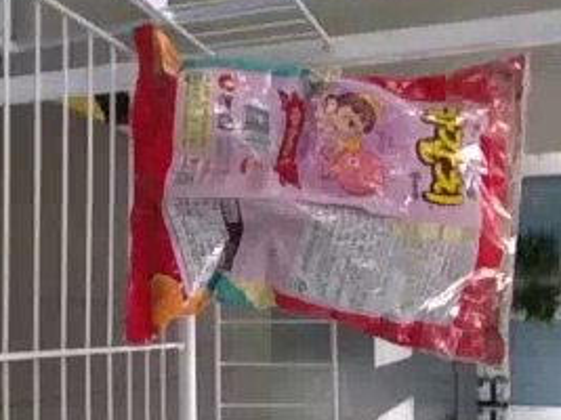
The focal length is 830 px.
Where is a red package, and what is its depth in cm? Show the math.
Pixel: (354, 200)
Edges: (136, 183), (515, 207)
Span in the image = sqrt((515 - 136)^2 + (207 - 183)^2) = 380 px
Actual span ≈ 21.4 cm
Distance = focal length * actual span / span in the image = 830 * 21.4 / 380 = 46.7 cm
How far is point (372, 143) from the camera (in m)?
0.44
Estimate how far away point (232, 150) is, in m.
0.44
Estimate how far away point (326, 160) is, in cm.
43.5
